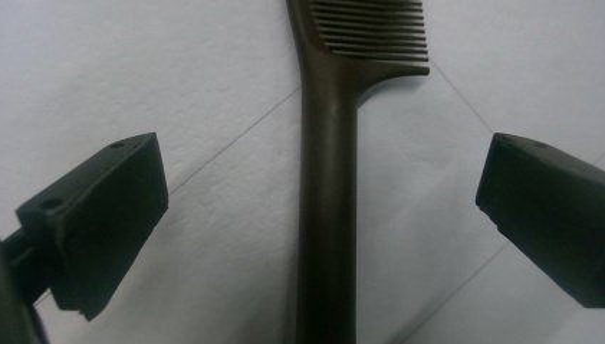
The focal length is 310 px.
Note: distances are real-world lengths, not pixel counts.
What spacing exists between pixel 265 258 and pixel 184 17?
0.092m

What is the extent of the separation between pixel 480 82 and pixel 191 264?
0.411ft

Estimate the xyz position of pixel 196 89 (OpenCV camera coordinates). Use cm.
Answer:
(-3.8, -3.0, 11.3)

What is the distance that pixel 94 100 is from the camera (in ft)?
0.364

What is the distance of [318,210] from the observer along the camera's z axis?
0.095 meters

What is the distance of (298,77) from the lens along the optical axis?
11.4 cm

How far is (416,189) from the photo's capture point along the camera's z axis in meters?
0.114

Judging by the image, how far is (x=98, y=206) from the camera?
0.057 metres

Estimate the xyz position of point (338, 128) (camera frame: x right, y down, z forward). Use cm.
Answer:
(1.1, -1.3, 9.8)

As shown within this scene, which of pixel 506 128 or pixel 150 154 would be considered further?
pixel 506 128

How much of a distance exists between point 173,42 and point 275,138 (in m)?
0.051

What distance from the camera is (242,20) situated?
114 millimetres

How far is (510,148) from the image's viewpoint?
70mm

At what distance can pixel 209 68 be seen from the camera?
11.3 centimetres

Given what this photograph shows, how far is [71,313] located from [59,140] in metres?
0.060

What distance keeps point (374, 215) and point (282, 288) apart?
0.042m

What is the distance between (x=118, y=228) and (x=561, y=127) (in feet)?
0.488

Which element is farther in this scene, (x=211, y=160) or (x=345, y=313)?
(x=211, y=160)

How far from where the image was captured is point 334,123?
10.1cm

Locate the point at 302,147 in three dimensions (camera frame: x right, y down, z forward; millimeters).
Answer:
(0, -8, 104)
